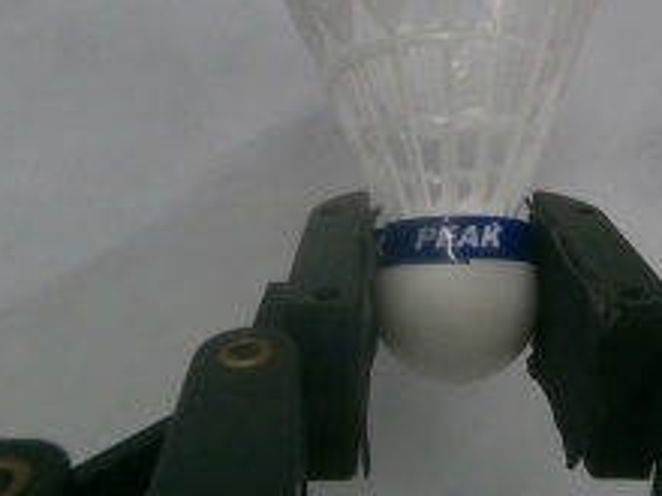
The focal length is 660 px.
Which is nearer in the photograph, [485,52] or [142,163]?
[485,52]

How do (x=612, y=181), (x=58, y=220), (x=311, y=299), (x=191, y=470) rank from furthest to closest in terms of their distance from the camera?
(x=612, y=181) > (x=58, y=220) > (x=311, y=299) > (x=191, y=470)

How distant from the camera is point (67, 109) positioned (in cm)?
14.9

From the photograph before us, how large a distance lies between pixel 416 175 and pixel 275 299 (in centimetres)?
2.6

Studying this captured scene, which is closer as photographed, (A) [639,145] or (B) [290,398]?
(B) [290,398]

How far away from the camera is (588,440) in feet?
0.25

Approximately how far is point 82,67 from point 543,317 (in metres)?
0.12

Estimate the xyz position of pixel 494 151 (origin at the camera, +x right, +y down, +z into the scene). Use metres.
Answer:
(0.023, -0.014, 0.090)

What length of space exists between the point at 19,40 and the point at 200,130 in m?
0.05

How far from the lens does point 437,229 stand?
9.0cm

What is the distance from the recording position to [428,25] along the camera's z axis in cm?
8.6

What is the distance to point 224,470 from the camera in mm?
56

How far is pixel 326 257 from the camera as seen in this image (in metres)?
0.09

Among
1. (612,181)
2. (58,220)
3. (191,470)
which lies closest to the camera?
(191,470)

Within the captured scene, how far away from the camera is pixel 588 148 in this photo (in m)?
0.17

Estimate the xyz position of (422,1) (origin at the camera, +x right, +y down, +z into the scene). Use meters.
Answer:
(0.012, -0.033, 0.085)

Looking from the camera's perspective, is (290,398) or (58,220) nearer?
(290,398)

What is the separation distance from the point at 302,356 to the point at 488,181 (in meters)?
0.04

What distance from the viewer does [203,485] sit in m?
0.06

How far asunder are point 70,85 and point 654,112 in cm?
15.9

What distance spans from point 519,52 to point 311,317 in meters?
0.05

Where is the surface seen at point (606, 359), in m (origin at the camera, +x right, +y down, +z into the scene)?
(0.031, 0.013, 0.072)

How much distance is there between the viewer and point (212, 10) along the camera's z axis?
0.17 m
